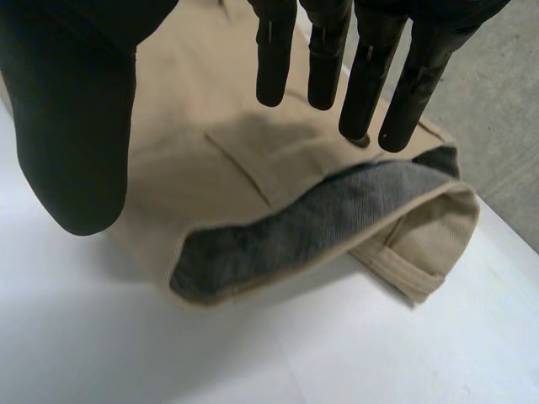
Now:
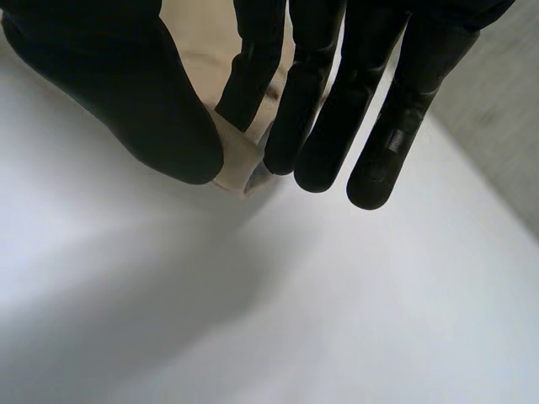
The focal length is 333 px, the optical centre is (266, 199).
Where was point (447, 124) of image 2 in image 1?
out of view
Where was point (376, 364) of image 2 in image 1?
out of view
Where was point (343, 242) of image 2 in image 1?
out of view
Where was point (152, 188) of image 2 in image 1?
[169, 369]
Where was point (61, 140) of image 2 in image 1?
[50, 273]
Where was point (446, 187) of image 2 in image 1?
out of view
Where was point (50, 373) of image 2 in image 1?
out of view
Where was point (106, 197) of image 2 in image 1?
[88, 382]
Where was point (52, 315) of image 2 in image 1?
out of view
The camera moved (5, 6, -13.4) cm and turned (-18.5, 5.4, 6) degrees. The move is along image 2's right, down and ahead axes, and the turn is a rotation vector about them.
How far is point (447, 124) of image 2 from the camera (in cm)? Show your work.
Match in image 1: out of view, so can't triangulate
Estimated depth ≈ 64.1 cm
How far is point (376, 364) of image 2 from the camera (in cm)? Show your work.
Match in image 1: out of view, so can't triangulate
Estimated depth ≈ 35.7 cm
